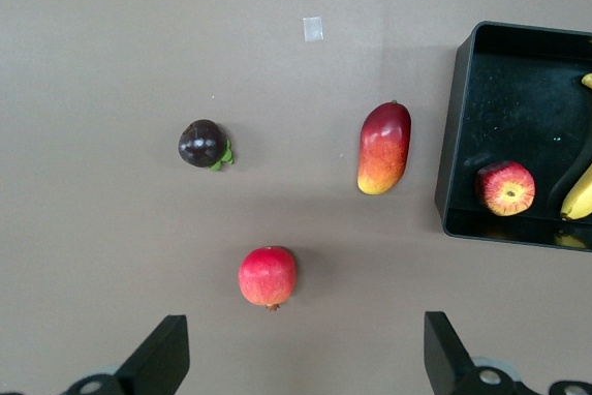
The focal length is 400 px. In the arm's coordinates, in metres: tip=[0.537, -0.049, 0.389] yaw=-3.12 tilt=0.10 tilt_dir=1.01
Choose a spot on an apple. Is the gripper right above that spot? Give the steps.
Apple: pixel (503, 184)
Spot straight below the gripper: (342, 166)
Offset right in the picture: about 0.200 m
Offset up in the picture: about -0.014 m
Picture right, in the arm's axes = (cos(yaw), sin(yaw)) = (cos(-3.12), sin(-3.12)) = (-1.000, -0.022)
Picture up, in the arm's axes = (-sin(yaw), cos(yaw)) = (0.022, -1.000)
Move = offset right * picture right + offset up * picture up = 0.200 * (-1.000, -0.022) + (-0.014) * (0.022, -1.000) = (-0.200, 0.010) m
New position = tip + move = (0.537, -0.049) + (-0.200, 0.010) = (0.337, -0.039) m
Length of the move = sqrt((-0.200)^2 + 0.010^2) = 0.200 m
Lined up (within 0.02 m)? 0.200 >= 0.02, so no
